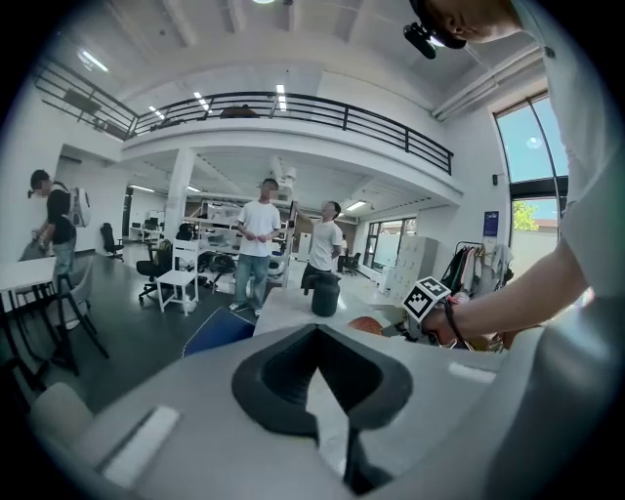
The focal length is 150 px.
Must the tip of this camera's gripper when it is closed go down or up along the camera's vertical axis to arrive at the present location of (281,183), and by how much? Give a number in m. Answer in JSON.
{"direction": "up", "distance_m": 1.100}

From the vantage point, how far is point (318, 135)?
1.813 metres

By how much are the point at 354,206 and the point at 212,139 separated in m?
3.760

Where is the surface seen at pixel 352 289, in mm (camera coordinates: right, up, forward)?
(1102, -1072, 4118)

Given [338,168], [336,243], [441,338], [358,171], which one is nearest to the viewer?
[441,338]

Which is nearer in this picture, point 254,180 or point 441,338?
point 441,338

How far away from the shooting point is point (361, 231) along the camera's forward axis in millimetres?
5539

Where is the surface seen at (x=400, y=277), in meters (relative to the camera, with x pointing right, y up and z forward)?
(2.205, -0.645, 3.408)

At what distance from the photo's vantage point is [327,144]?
6.281 ft

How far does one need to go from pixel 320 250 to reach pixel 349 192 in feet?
9.897

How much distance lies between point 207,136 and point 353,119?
2.521 m

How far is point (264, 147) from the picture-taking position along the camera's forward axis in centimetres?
188.1

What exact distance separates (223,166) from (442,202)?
5.294m

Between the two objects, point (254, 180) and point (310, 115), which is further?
point (254, 180)

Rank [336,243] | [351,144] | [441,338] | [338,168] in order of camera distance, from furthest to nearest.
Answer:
[338,168], [351,144], [336,243], [441,338]

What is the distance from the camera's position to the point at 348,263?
580.3 cm

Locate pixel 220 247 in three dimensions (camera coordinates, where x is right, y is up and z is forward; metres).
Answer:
(-1.488, 0.078, 2.126)

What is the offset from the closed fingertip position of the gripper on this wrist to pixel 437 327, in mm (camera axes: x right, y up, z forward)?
(256, -108, 133)

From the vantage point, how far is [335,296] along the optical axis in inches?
28.05

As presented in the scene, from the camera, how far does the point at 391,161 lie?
2.011 meters

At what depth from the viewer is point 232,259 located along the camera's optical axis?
7.493ft

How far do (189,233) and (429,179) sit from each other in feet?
13.233

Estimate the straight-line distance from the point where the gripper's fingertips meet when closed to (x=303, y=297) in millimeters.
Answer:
847

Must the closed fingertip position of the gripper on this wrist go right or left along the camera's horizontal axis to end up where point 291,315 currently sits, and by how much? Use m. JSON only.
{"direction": "left", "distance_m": 0.116}

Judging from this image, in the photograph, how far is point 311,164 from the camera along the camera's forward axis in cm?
271.9

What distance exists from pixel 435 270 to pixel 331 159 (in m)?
3.204
